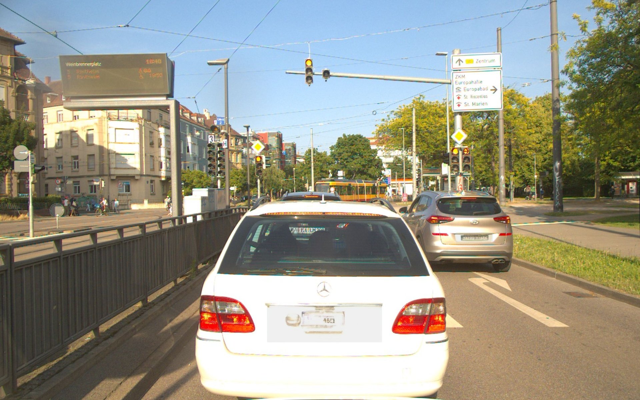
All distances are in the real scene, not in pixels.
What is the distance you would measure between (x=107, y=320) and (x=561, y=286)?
758 centimetres

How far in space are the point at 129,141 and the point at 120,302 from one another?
241 ft

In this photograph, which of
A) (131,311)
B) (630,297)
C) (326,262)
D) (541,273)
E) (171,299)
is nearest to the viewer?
(326,262)

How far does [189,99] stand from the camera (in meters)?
24.0

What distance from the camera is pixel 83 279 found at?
4.63m

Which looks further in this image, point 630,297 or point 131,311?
point 630,297

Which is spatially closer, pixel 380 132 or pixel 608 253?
pixel 608 253

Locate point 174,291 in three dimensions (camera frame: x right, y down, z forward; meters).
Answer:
(-2.07, 1.24, 7.39)

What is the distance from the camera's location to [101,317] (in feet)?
16.4

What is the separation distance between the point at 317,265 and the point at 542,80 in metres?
29.0

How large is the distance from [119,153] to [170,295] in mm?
71370

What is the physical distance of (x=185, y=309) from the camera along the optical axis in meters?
6.74

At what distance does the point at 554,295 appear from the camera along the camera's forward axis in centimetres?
858

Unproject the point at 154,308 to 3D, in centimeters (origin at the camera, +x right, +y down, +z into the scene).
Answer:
(-201, 125, 633)

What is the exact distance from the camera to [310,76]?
1891cm

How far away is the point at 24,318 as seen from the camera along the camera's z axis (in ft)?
12.2

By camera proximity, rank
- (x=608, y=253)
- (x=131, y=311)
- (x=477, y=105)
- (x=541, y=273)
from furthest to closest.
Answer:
(x=477, y=105) > (x=608, y=253) > (x=541, y=273) > (x=131, y=311)

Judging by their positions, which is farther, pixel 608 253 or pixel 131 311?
pixel 608 253

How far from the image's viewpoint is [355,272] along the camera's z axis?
131 inches

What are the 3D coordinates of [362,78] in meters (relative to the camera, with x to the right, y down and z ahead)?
(1.33, -4.03, 19.28)

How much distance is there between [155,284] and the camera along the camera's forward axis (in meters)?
6.76

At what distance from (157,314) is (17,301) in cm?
266

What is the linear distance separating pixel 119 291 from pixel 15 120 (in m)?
44.6
